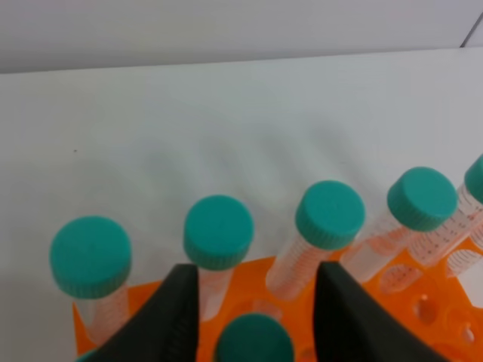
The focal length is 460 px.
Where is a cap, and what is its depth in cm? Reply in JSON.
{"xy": [91, 248], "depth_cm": 12.0}
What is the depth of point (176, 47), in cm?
31.5
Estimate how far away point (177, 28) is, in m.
0.303
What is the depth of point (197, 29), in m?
0.307
